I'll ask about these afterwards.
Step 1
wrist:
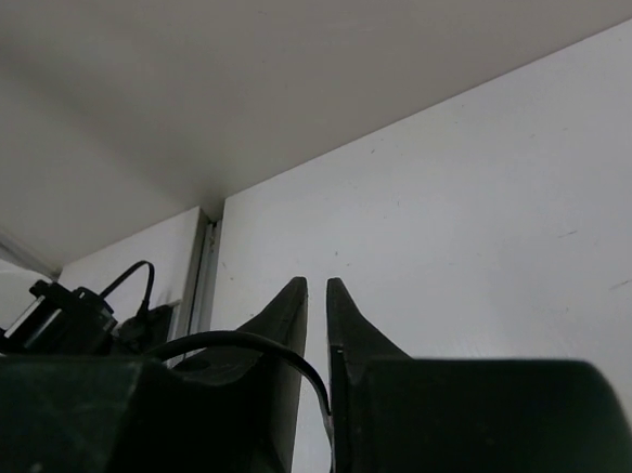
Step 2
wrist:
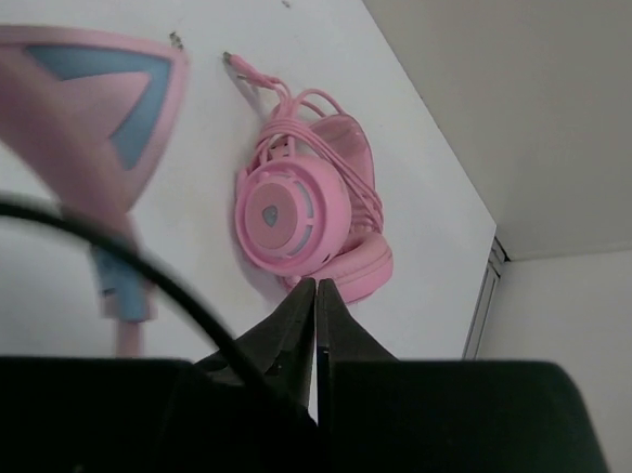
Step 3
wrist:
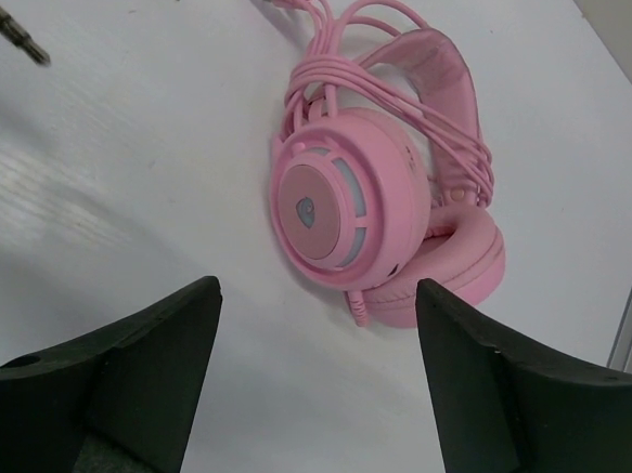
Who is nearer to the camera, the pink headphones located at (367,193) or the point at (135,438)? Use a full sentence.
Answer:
Of the two, the pink headphones located at (367,193) and the point at (135,438), the one nearest the camera is the point at (135,438).
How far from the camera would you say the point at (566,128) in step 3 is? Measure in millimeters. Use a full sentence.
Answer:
The distance between the lens and the point at (566,128) in step 3 is 438 mm.
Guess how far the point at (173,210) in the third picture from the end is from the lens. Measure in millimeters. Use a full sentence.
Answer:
The point at (173,210) in the third picture from the end appears at a camera distance of 675 mm.
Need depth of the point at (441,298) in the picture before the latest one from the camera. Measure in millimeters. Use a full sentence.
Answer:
The point at (441,298) in the picture before the latest one lies at roughly 620 mm from the camera.
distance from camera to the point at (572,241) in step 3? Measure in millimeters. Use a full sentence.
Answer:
The point at (572,241) in step 3 is at a depth of 438 mm.
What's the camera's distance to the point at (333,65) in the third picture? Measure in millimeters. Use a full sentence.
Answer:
Measured from the camera, the point at (333,65) in the third picture is 232 mm away.
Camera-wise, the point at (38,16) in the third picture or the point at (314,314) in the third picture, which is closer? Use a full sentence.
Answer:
Looking at the point at (38,16) in the third picture and the point at (314,314) in the third picture, what sits nearer the lens is the point at (38,16) in the third picture.
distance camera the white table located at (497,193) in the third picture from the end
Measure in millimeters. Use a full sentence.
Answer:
The camera sees the white table located at (497,193) in the third picture from the end at a depth of 433 mm.
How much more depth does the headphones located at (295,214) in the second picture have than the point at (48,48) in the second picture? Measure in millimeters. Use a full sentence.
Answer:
Compared with the point at (48,48) in the second picture, the headphones located at (295,214) in the second picture is farther from the lens by 223 mm.
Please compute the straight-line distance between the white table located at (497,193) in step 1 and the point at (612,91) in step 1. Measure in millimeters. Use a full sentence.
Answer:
The vector from the white table located at (497,193) in step 1 to the point at (612,91) in step 1 has a length of 192 mm.
